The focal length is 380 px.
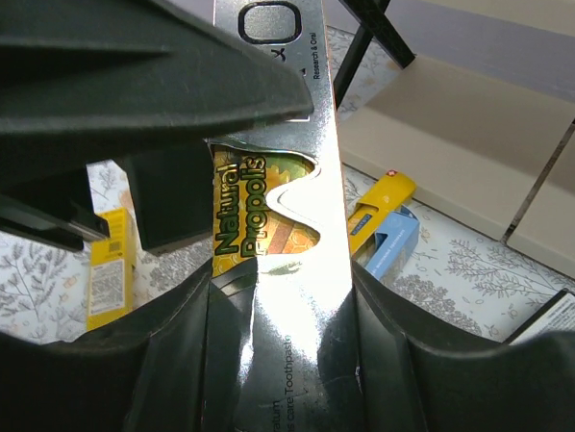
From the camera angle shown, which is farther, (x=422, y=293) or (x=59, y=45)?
(x=422, y=293)

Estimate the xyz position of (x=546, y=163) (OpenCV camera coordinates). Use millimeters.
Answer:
(293, -60, 423)

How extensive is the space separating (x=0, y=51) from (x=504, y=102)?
1.812 ft

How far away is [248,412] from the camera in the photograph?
10.1 cm

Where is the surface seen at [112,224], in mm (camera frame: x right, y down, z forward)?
(-190, 9, 408)

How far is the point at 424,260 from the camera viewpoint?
1.278ft

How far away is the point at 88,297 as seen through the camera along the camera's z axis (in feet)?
1.171

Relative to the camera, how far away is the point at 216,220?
0.122 m

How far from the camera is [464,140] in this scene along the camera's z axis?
1.491 ft

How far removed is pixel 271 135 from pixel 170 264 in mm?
316

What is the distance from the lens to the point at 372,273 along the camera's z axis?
1.111 ft

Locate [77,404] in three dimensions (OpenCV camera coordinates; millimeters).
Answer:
(-17, 15, 30)

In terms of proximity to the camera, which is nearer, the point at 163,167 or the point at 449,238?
the point at 163,167

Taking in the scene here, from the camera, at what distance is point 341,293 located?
11.2 centimetres

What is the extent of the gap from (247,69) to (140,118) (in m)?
0.030

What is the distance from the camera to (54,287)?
406mm

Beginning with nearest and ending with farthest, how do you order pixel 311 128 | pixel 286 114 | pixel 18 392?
pixel 18 392, pixel 286 114, pixel 311 128

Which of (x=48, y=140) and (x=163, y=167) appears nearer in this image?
(x=48, y=140)

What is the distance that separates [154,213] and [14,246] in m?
0.377

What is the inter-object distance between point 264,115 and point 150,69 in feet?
0.097

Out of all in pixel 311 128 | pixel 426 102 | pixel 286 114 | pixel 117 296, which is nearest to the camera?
pixel 286 114

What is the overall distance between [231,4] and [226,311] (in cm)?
12.9

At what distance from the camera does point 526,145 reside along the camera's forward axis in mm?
442
